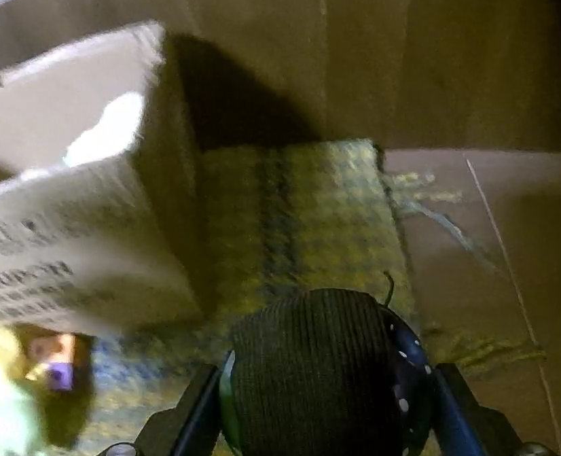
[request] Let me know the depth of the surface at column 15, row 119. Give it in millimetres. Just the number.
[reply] 291
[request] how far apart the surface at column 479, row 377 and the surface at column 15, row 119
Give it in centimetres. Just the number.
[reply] 40
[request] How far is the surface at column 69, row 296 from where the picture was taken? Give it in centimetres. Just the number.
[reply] 22
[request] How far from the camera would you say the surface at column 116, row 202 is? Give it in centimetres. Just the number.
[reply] 17
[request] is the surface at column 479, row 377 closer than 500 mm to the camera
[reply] Yes
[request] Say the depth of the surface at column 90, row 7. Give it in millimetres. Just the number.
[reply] 258
